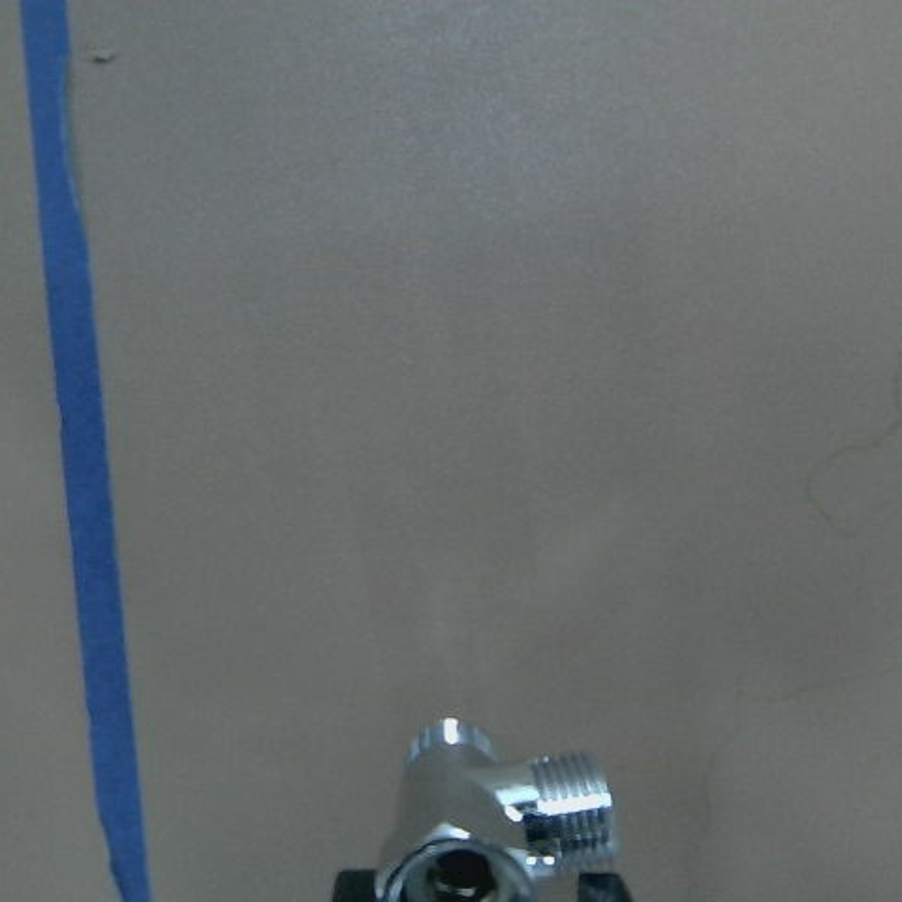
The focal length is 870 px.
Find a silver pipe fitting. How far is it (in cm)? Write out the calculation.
Pixel: (487, 827)
Opposite edges: (399, 809), (611, 809)
Size in pixels = 611 - 399 = 212 px
Actual size ≈ 3.8 cm
Depth = focal length · actual size / size in pixels = 870 · 3.8 / 212 = 15.6 cm
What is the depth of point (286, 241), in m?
0.187
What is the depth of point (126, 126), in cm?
18.7
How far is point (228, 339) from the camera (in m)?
0.189
